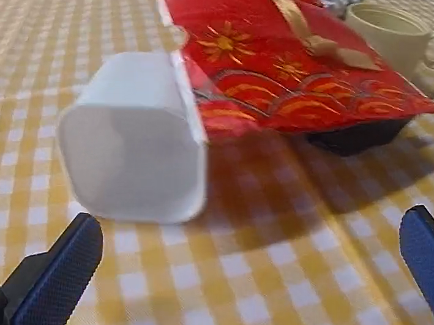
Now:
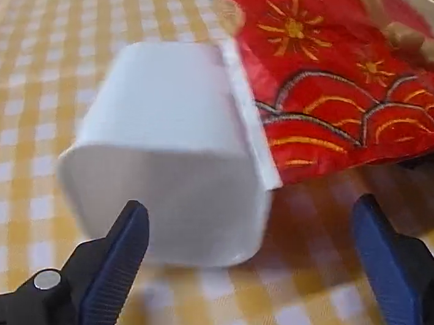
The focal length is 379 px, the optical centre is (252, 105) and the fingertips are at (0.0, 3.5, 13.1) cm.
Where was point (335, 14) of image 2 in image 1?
[262, 33]
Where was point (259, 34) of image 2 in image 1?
[197, 47]
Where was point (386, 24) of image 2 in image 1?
[306, 38]
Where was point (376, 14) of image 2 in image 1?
[299, 32]
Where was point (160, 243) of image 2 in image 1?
[128, 204]
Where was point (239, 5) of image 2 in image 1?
[185, 29]
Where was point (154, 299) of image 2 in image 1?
[123, 245]
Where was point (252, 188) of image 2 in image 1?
[195, 150]
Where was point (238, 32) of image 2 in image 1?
[183, 47]
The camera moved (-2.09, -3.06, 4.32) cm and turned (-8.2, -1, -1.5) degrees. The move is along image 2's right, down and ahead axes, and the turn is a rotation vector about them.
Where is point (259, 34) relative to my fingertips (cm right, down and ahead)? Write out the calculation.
Match in image 1: (197, 47)
Lens distortion: small
Without the rotation = (197, 47) rotated by (8.2, 1, 1.5) degrees = (204, -11)
Parallax in x = 204 - 259 = -55 px
Pixels from centre = 204 - 252 = -48 px
Depth = (focal length * move right - pixels from centre * move ahead) / parallax = (379 * (-2.09) - (-48) * 4.32) / (-55) = (-792.11 - (-207.36)) / (-55) = -584.75 / (-55) = 10.6 cm
Right of the camera = (x - centre x) * depth / focal length = (259 - 252) * 10.6 / 379 = 0.2 cm
Down from the camera = (y - centre y) * depth / focal length = (34 - 105) * 10.6 / 379 = -2.0 cm
From the fingertips = (right, down, depth) - fingertips = (0.2, -2.0, 10.6) - (0.0, 3.5, 13.1) = (0.2, -5.5, -2.5) cm
Between the fingers? no
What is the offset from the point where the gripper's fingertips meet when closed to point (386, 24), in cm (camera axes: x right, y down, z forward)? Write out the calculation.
Match in image 1: (306, 38)
Lens distortion: too large to triangulate
Depth ~ 13.4 cm
Right of the camera ~ 5.1 cm
Down from the camera ~ -3.1 cm
From the fingertips = (right, down, depth) - fingertips = (5.1, -3.1, 13.4) - (0.0, 3.5, 13.1) = (5.1, -6.6, 0.3) cm
Between the fingers? no
